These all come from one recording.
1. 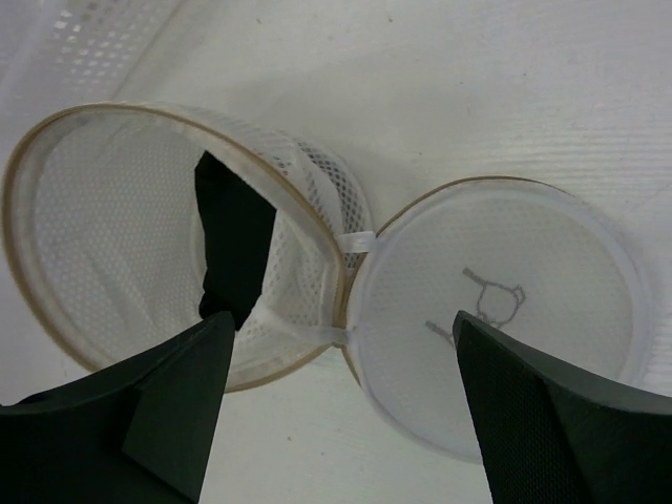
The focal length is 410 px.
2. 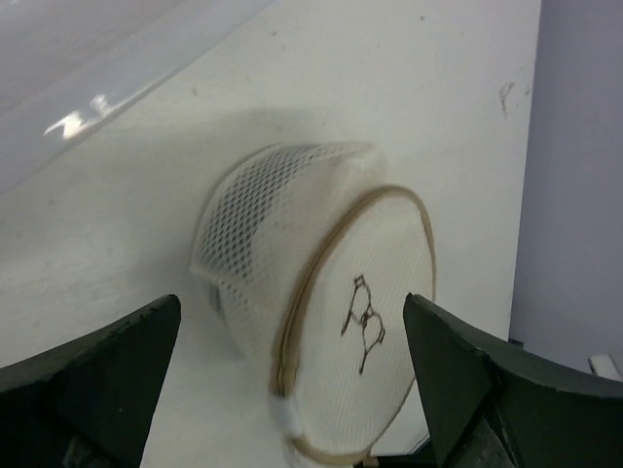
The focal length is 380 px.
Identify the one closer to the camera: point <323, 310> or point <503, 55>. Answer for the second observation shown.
Point <323, 310>

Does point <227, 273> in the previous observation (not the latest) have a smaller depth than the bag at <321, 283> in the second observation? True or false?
False

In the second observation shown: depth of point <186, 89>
22.5 cm

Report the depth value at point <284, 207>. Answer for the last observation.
19.1 cm

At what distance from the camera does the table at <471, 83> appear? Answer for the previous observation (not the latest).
24.2 cm

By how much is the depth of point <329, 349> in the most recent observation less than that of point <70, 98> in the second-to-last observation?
14.7 cm

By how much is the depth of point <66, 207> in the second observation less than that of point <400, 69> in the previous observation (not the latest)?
6.6 cm

